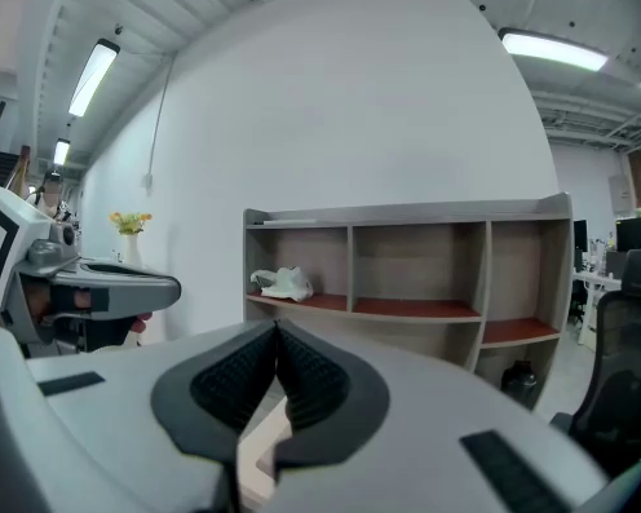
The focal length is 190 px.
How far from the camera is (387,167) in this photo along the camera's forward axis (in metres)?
0.551

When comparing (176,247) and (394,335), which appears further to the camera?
(176,247)

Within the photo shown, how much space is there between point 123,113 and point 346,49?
280.5cm

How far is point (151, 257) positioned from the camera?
98.0 cm

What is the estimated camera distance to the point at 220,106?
28.88 inches

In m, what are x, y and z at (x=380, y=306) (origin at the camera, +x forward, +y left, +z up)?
(0.516, -0.158, -0.132)

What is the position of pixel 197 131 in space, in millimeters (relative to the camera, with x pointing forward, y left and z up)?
(795, 663, 685)

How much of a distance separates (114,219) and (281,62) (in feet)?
3.610

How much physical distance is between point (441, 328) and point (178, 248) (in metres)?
1.177

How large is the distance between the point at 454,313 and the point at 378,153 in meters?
0.483

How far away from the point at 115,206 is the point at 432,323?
96.98 inches

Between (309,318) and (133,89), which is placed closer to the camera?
(309,318)

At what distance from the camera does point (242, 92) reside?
685mm

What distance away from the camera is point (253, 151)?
2.264 feet

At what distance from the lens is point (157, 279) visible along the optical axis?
0.130m

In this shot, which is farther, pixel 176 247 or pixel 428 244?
pixel 176 247

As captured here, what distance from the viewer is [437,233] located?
524 millimetres

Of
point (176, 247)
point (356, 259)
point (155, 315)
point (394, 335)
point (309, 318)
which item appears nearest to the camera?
point (356, 259)

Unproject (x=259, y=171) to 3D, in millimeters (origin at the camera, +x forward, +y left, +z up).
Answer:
(689, 235, 334)

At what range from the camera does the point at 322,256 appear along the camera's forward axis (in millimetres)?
631

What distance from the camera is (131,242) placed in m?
0.709

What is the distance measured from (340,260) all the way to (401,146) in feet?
1.296

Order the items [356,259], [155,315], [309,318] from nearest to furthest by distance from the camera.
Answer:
[356,259] < [309,318] < [155,315]
